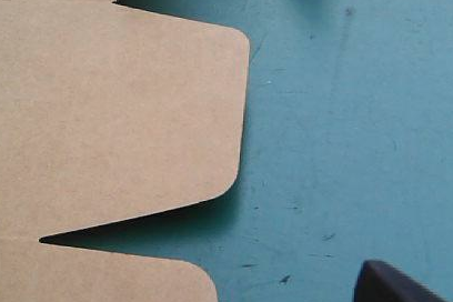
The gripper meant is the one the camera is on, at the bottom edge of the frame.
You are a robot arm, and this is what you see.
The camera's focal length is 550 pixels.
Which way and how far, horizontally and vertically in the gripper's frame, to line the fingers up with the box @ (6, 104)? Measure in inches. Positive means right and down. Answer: (-4.0, 0.8)
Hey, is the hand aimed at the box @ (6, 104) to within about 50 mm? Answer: Nope.
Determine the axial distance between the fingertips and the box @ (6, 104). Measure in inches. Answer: 9.4
